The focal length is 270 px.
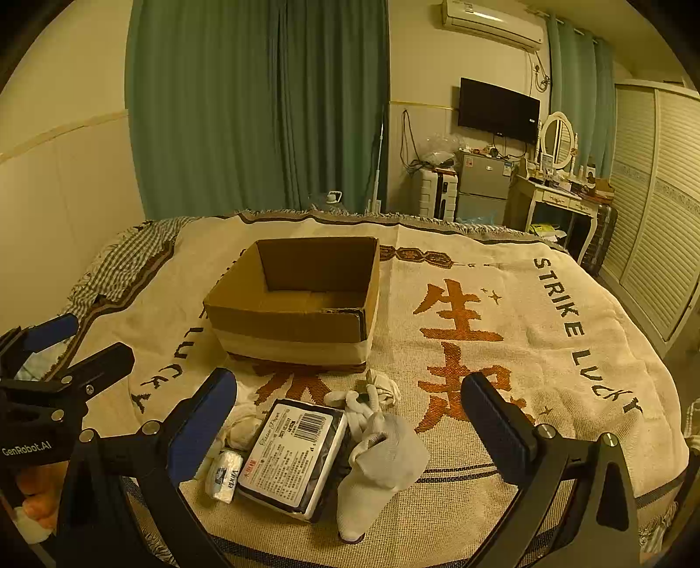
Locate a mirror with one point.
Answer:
(558,141)

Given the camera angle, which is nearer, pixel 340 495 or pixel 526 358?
pixel 340 495

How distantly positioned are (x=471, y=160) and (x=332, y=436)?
6.249ft

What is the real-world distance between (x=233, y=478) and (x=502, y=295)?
528 mm

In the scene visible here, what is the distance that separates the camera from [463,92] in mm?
1507

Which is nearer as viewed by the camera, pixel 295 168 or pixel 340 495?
pixel 340 495

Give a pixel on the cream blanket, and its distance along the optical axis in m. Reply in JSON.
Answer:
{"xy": [503, 350], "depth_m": 0.368}

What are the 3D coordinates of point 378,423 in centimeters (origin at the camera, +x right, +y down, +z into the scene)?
(2.7, 11.9, 22.6)

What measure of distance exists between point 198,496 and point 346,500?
0.172 metres

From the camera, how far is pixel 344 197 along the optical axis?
89.13 inches

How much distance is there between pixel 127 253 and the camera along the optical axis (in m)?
0.604

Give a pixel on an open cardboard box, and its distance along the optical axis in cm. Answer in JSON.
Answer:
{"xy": [302, 302], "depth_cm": 47.7}

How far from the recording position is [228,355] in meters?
0.388

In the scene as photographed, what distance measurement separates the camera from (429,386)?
1.084 ft

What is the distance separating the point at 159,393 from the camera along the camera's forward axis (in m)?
0.297

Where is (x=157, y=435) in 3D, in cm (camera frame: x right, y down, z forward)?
(-5.7, 4.2, 5.7)

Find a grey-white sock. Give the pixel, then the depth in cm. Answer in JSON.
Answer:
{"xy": [381, 459], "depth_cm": 18.8}

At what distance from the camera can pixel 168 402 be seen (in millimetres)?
291

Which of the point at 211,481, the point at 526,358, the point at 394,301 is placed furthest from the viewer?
the point at 394,301

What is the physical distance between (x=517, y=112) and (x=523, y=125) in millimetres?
120

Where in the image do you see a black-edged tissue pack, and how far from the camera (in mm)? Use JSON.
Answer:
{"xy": [293, 455], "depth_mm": 208}

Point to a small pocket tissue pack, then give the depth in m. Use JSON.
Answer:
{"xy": [225, 476], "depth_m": 0.178}

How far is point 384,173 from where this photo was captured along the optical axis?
2079mm
